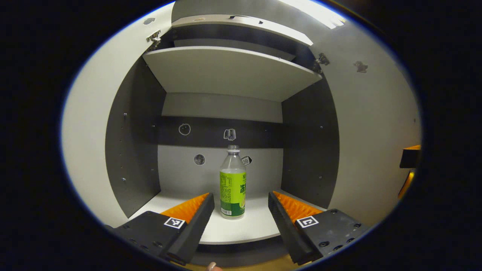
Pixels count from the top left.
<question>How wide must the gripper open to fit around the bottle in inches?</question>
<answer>approx. 2.3 in</answer>
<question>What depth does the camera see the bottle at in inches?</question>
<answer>approx. 9.3 in</answer>
